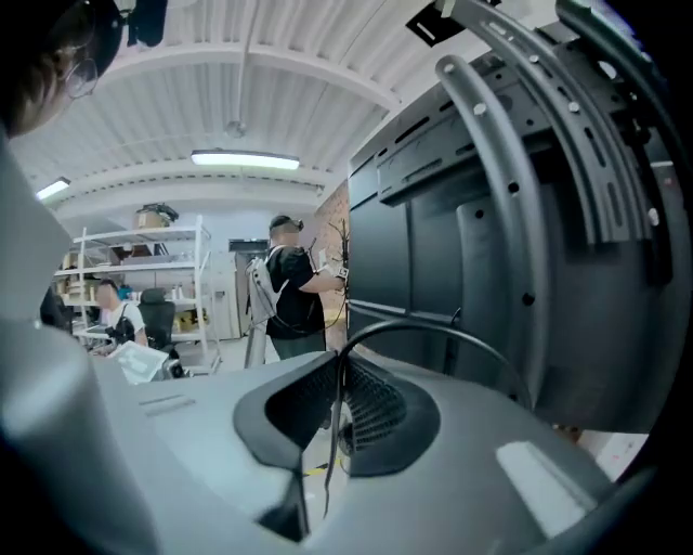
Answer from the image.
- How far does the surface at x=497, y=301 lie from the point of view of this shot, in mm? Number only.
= 173
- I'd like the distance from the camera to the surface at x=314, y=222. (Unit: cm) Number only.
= 288.8
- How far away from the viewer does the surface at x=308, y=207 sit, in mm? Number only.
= 2671
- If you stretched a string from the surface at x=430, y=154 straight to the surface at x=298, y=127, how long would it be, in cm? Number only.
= 195.0
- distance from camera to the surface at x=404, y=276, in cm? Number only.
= 35.2
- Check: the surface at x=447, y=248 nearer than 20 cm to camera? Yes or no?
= No.
